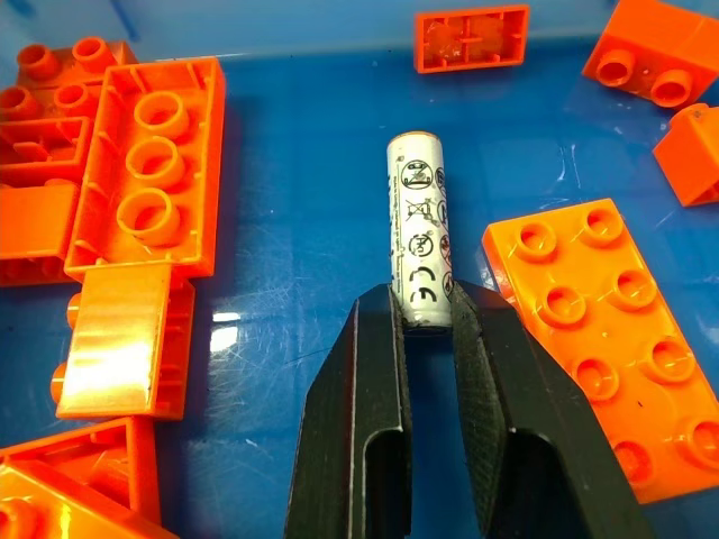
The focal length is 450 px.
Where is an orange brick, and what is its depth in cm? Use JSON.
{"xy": [570, 268], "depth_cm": 10.2}
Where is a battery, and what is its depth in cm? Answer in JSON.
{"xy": [420, 253], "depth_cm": 10.0}
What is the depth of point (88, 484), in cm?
8.5
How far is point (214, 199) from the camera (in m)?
0.111
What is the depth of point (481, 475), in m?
0.070
